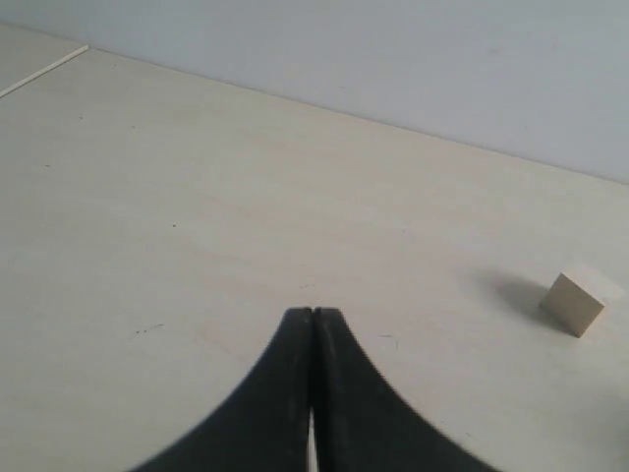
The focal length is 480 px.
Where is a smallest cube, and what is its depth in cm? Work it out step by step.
Pixel: (582, 292)
Edges: (561, 321), (600, 274)
Span in pixels = √((600 − 561)² + (321 − 274)²) = 61 px
Actual span ≈ 5.1 cm
Depth = focal length × actual span ÷ span in pixels = 480 × 5.1 ÷ 61 = 40.1 cm
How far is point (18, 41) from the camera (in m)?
0.654
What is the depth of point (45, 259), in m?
0.359
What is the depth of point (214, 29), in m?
0.642
